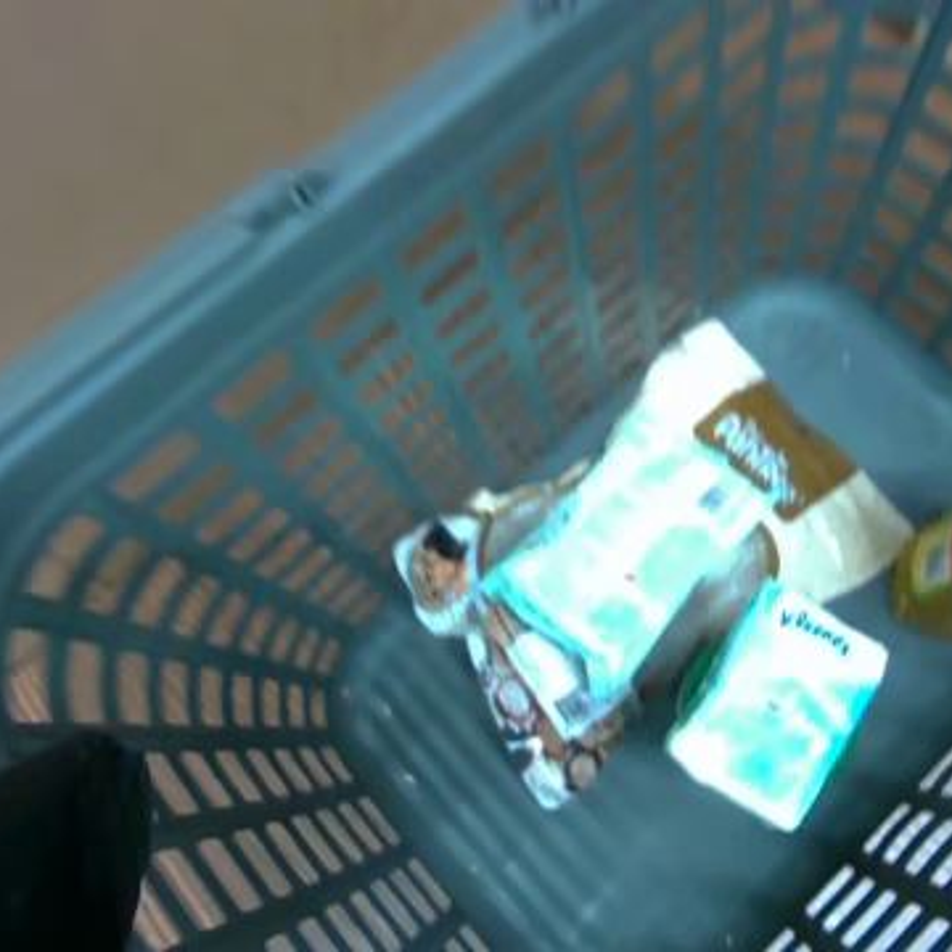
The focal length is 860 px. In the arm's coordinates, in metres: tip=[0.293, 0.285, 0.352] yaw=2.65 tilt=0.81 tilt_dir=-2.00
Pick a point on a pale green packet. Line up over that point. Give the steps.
Pale green packet: pixel (765, 728)
Where the gripper would land: (584, 790)
Offset right in the picture ≈ 0.066 m
Offset up in the picture ≈ 0.021 m
Picture right, in the arm's axes = (cos(yaw), sin(yaw)) = (cos(2.65), sin(2.65)) = (-0.882, 0.472)
Picture up, in the arm's axes = (-sin(yaw), cos(yaw)) = (-0.472, -0.882)
Move = offset right * picture right + offset up * picture up = 0.066 * (-0.882, 0.472) + 0.021 * (-0.472, -0.882) = (-0.068, 0.013) m
Goal = tip + move = (0.293, 0.285) + (-0.068, 0.013) = (0.225, 0.298) m
Distance to move = sqrt((-0.068)^2 + 0.013^2) = 0.069 m
Lined up before moving (within 0.02 m)? 0.069 >= 0.02, so no
